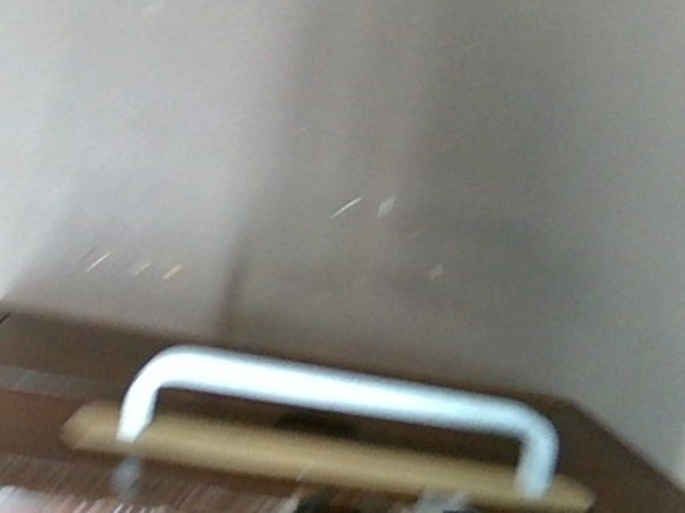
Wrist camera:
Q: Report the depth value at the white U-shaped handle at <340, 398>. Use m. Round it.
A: 0.29 metres
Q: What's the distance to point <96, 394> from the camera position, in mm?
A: 316 millimetres
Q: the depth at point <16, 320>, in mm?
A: 398 millimetres
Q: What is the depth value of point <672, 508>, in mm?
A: 331 millimetres
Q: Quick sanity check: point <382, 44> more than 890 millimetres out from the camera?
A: no
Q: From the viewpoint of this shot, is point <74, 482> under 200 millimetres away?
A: no
